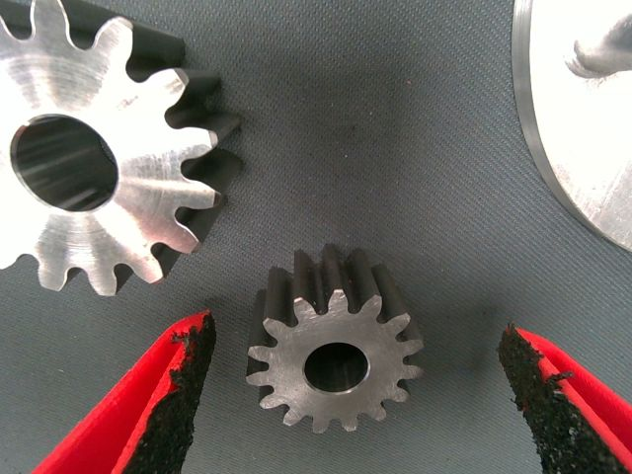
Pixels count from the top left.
Input: Tell me how far into the scene the larger gear at 85,162 sits, measured from the camera. (Unit: millimeters) Number only.
Output: 72
Input: Has the peg at 603,48 got more than 50mm of space between it and the camera? (yes/no)
Output: Yes.
Input: Tell me: the smaller gear at 337,361 or the spot at pixel 584,417, which is nearer the camera?
Output: spot at pixel 584,417
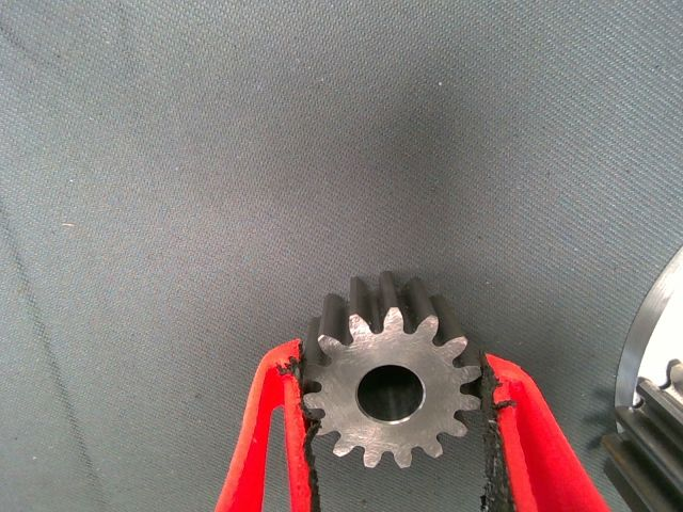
Input: Tell me how far into the scene the spot at pixel 557,144 sits, measured from the camera. (Unit: millimeters) Number only.
Output: 103
Input: Has the smaller gear at 390,396 got more than 200mm of space between it and the camera? (yes/no)
Output: No.
Input: Tell me: the spot at pixel 496,209 or the spot at pixel 352,374, which is nearer the camera?
Output: spot at pixel 352,374
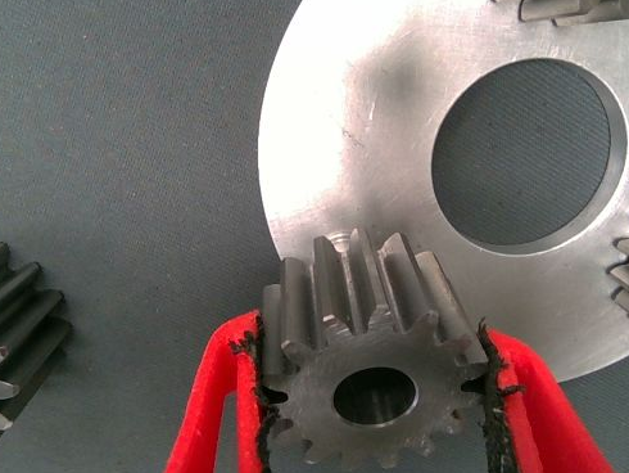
Input: Tell me how far into the scene the spot at pixel 118,455 sits, measured from the camera. (Unit: millimeters) Number only.
Output: 165
Input: Has the spot at pixel 483,70 got more than 70mm of space between it and the camera? (yes/no)
Output: Yes.
Input: Tell me: the smaller gear at 374,399 or the round metal plate at 336,134, which is nearer the camera?
Output: smaller gear
